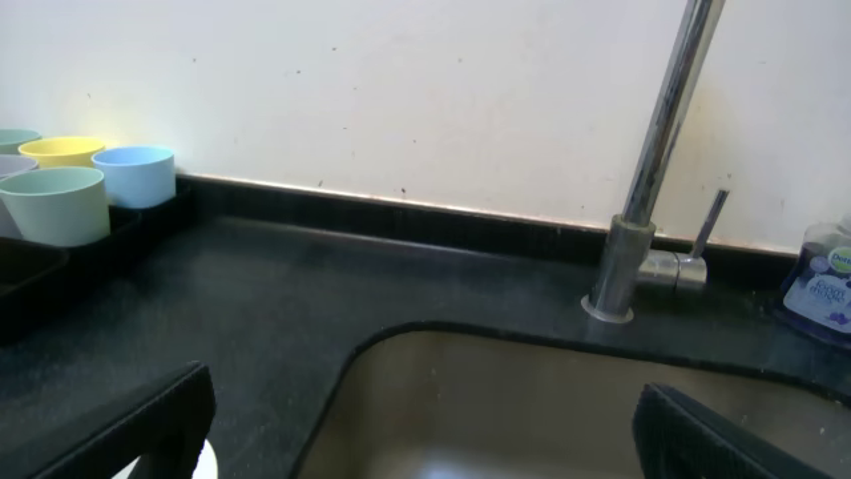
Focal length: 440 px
For the faucet, what's the left/right correction for the gripper? (in centimetres) No need to be exact. -> 15 cm to the right or so.
Do you need to move left to be aligned with the soap bottle? Reply YES or NO. -> NO.
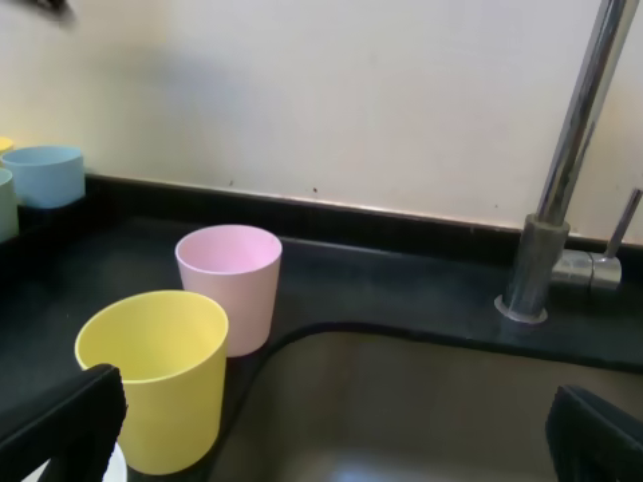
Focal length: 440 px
For the yellow cup located at (157,334), what's the left/right correction for the gripper? (in centimetres) No need to be exact. -> 11 cm to the left or so.
Do you need to move left to be aligned with the faucet located at (547,265)? Reply YES or NO. -> NO.
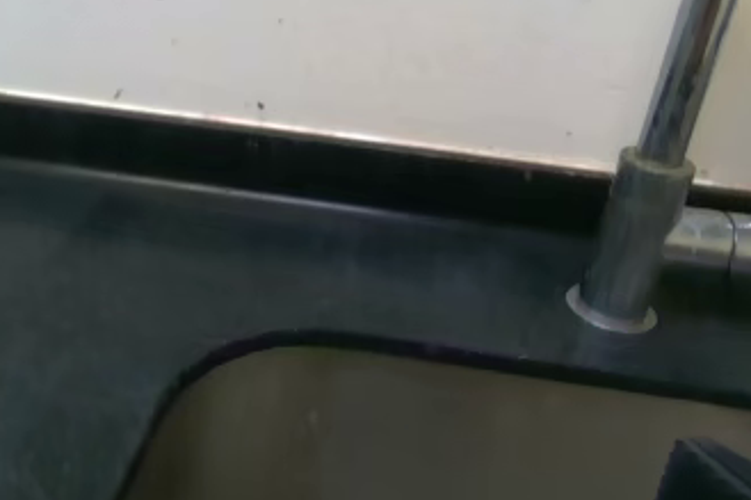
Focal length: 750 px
For the faucet, what's the left/right correction for the gripper? (in centimetres) No need to be exact. -> 15 cm to the right or so.
